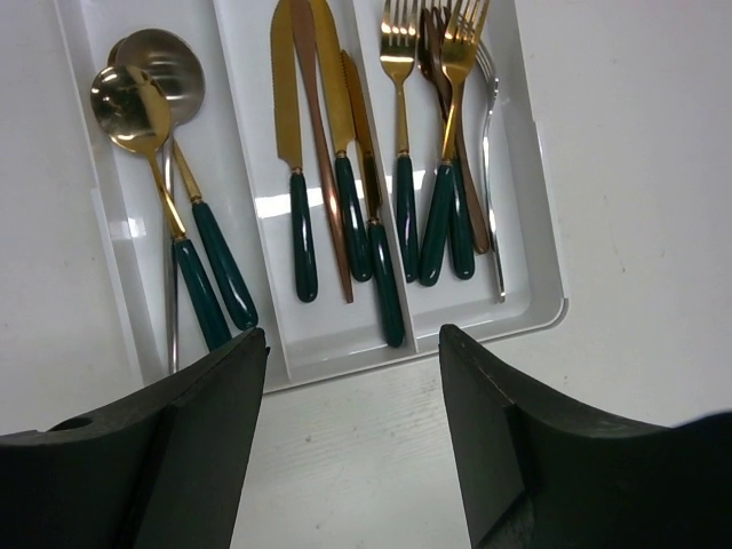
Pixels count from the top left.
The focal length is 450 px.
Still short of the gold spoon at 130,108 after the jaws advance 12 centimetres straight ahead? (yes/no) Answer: yes
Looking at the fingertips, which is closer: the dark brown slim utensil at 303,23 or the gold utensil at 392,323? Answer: the gold utensil
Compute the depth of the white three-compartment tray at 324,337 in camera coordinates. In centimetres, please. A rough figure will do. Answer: ~30 centimetres
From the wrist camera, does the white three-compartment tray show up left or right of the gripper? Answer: left
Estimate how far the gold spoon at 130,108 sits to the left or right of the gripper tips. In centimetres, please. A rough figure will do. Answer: left by 12 centimetres
